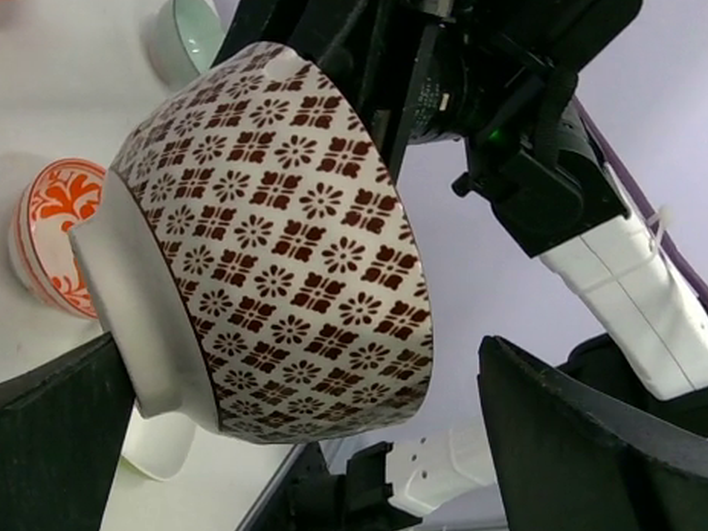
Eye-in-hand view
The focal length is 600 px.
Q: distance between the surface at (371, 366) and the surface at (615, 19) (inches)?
8.3
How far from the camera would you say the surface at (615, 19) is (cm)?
26.0
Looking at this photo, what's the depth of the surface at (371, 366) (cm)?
13.2
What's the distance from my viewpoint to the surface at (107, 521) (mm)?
426
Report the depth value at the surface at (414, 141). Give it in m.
0.266
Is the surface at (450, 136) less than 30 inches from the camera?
Yes.
